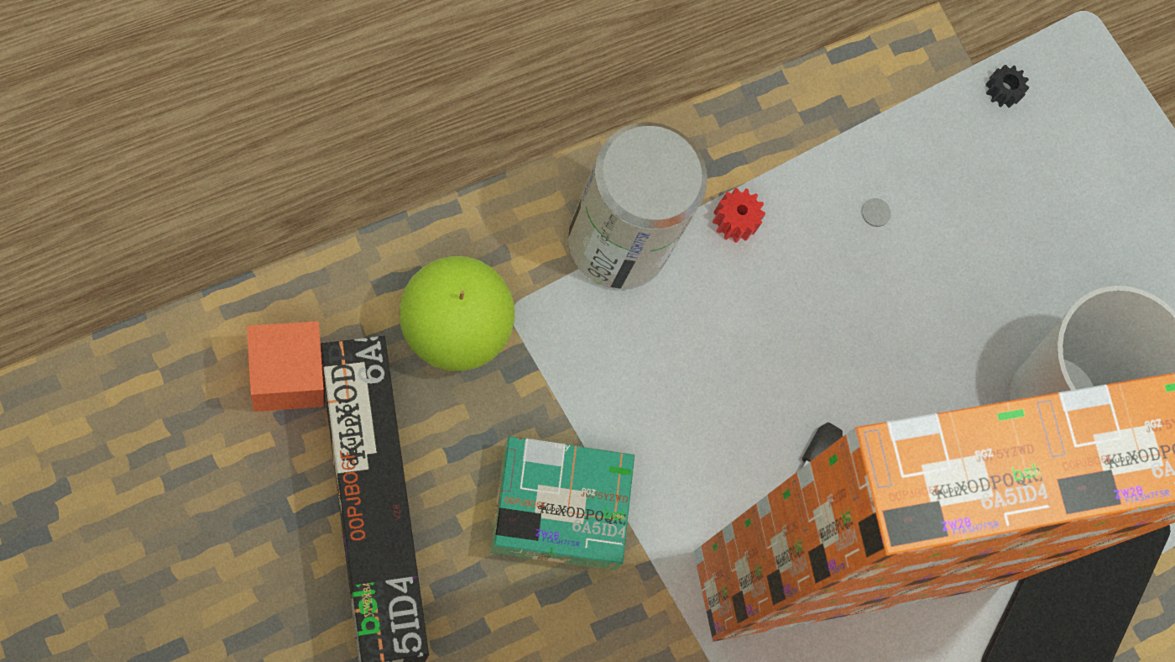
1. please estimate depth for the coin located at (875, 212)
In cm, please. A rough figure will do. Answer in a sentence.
The range from the camera to the coin located at (875, 212) is 112 cm.
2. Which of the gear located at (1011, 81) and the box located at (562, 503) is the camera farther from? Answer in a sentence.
When the gear located at (1011, 81) and the box located at (562, 503) are compared by camera distance, the farther is the gear.
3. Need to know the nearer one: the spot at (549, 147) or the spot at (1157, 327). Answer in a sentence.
The spot at (549, 147) and the spot at (1157, 327) differ in depth, and the closer of them is the spot at (1157, 327).
